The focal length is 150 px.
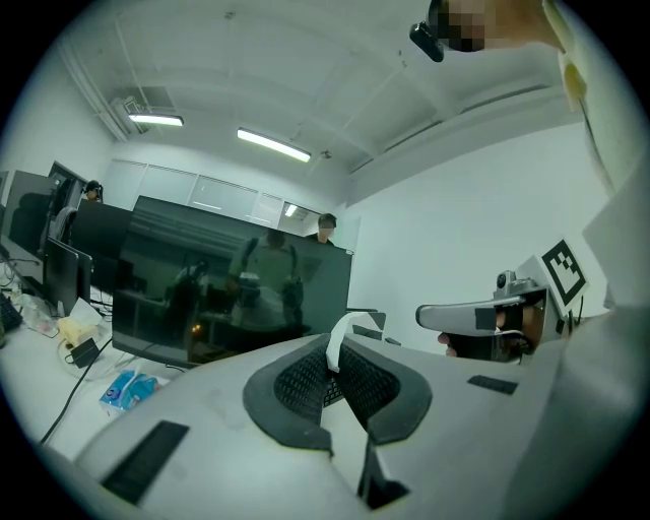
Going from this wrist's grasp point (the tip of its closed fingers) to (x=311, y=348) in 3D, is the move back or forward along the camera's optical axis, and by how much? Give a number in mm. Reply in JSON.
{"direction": "back", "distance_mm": 23}

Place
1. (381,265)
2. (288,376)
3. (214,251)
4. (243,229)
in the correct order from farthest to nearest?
1. (381,265)
2. (243,229)
3. (214,251)
4. (288,376)

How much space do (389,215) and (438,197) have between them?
712mm

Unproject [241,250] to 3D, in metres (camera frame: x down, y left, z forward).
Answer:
(-0.021, 0.201, 0.328)

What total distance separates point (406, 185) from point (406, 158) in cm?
58.5

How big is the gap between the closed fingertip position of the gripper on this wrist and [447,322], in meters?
0.110

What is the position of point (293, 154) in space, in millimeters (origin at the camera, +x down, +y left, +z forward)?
(-1758, 578, 2241)

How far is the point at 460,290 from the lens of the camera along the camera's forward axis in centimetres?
102.9

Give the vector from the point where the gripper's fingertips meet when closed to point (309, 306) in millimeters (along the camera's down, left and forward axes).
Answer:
(72, 57, 287)

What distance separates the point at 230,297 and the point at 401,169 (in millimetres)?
2696

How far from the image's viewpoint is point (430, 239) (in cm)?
141.5

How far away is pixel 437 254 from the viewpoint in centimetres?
130.6

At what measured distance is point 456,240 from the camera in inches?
45.80

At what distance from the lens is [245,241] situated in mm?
335

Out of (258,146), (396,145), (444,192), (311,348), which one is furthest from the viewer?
(258,146)

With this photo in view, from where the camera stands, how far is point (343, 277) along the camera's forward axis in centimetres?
46.3

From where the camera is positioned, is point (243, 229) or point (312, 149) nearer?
point (243, 229)

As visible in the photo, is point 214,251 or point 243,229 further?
point 243,229

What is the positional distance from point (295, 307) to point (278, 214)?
291.3 centimetres

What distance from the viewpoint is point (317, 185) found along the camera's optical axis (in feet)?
10.733

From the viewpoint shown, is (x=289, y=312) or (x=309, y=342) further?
(x=289, y=312)

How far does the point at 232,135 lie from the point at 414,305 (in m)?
4.239

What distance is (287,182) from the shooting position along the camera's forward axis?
9.817 feet

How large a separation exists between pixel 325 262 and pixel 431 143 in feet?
8.323

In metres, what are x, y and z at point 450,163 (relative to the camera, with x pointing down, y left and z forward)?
(-1.141, -1.448, 1.335)

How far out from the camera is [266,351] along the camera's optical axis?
7.7 cm

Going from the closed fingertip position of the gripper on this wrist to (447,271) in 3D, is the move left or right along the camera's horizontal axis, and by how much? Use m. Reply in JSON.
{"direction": "right", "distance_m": 1.076}
